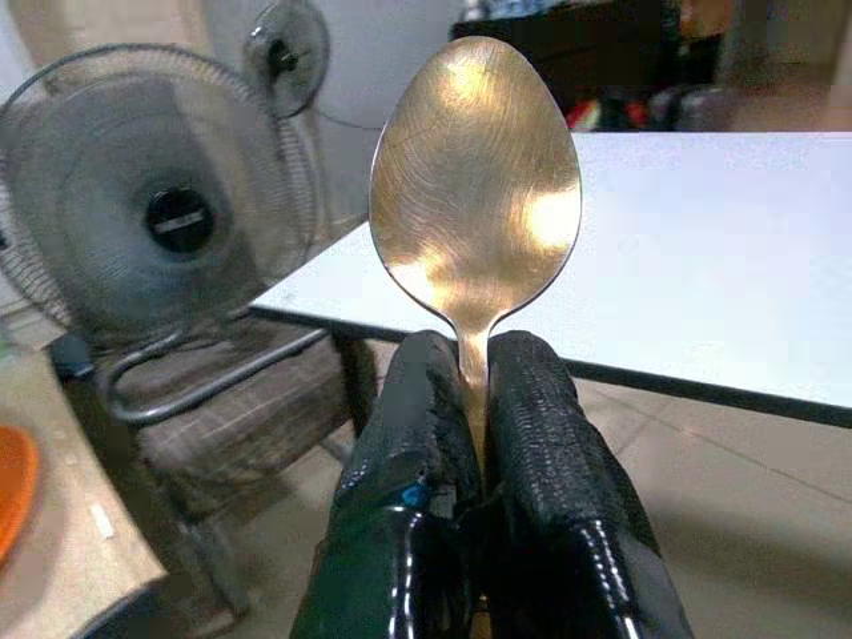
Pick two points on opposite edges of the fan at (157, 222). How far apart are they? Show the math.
Physical span ≈ 43.0 cm
Edge pixels: (157, 45), (157, 338)
Span in the image = 338 − 45 = 293 px
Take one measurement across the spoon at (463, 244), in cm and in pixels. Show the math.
Physical span ≈ 4.1 cm
Edge pixels: (371, 207), (551, 279)
Span in the image = √((551 − 371)² + (279 − 207)²) = 194 px
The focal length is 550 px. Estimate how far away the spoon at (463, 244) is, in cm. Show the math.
Depth = focal length × physical span / span in the image = 550 × 4.1 / 194 = 11.6 cm
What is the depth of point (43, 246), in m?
0.689
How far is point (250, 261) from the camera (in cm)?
83.9
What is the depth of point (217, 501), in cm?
79.2
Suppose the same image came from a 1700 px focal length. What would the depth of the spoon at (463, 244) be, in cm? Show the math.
Depth = focal length × physical span / span in the image = 1700 × 4.1 / 194 = 35.9 cm
